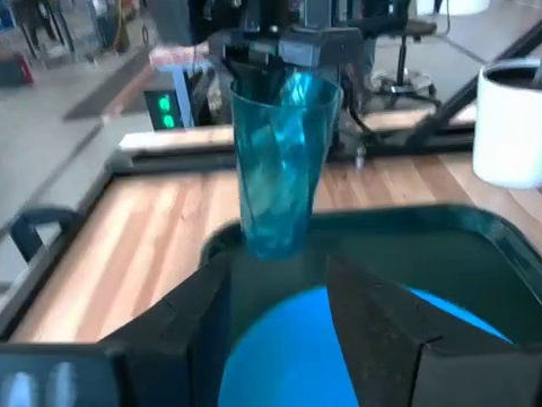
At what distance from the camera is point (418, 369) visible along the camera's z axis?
6.2 centimetres

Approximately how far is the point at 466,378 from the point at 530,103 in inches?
19.46

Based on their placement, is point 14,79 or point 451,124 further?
point 14,79

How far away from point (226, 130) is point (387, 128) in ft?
0.994

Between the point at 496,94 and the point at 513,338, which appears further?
the point at 496,94

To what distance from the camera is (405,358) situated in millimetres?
65

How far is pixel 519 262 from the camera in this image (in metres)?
0.398

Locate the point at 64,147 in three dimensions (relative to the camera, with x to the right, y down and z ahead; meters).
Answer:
(-1.631, -0.443, 2.796)

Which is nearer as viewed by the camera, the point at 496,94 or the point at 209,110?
the point at 496,94

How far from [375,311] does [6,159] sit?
3412 millimetres

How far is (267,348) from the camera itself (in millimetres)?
323

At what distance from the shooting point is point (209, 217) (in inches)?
20.39

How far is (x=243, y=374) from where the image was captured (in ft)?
0.982

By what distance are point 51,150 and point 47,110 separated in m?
1.094

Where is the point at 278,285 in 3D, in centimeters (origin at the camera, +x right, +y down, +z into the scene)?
(0.8, 9.1, 40.5)

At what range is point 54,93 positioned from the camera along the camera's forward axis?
3.991 m

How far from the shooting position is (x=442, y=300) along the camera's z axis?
0.344 meters

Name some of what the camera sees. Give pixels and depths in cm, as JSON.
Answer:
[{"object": "white pot", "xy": [536, 118], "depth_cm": 44.5}]
